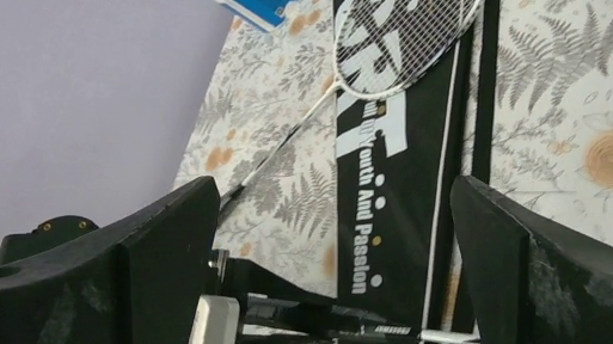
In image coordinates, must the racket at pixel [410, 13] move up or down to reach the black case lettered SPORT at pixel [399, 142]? Down.
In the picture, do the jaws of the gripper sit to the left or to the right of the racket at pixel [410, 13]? Left.
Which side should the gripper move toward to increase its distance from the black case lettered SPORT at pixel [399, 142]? Left.
